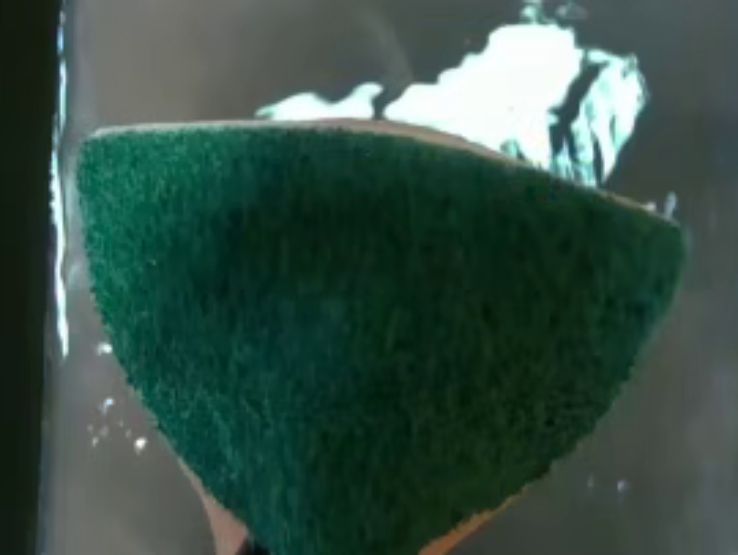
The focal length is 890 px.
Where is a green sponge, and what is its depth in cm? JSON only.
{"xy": [381, 299], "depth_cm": 7.8}
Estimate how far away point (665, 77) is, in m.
0.20
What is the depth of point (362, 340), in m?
0.08
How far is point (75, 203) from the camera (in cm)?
21.1
